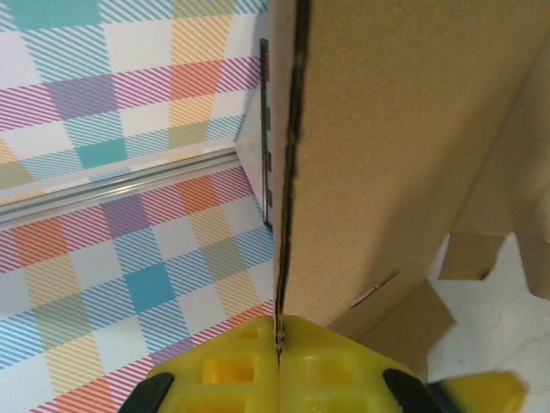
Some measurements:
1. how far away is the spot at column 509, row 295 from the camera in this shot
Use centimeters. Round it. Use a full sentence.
Along the camera's viewing axis, the spot at column 509, row 295 is 32 cm out.
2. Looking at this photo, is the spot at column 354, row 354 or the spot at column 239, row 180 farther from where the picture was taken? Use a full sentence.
Between the spot at column 354, row 354 and the spot at column 239, row 180, the object deeper in the scene is the spot at column 239, row 180.
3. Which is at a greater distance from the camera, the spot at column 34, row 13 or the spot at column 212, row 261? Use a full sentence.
Given the spot at column 34, row 13 and the spot at column 212, row 261, the farther one from the lens is the spot at column 212, row 261.
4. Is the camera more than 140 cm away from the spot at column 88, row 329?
No
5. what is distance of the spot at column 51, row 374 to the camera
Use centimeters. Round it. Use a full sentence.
In camera coordinates, the spot at column 51, row 374 has a depth of 64 cm.
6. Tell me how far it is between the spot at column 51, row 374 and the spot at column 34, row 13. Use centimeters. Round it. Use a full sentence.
The segment joining the spot at column 51, row 374 and the spot at column 34, row 13 has a length of 62 cm.
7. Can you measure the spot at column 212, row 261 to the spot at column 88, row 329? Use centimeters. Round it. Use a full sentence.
The real-world distance between the spot at column 212, row 261 and the spot at column 88, row 329 is approximately 29 cm.
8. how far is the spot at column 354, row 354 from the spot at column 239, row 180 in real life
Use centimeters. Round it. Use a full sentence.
The vector from the spot at column 239, row 180 to the spot at column 354, row 354 has a length of 83 cm.
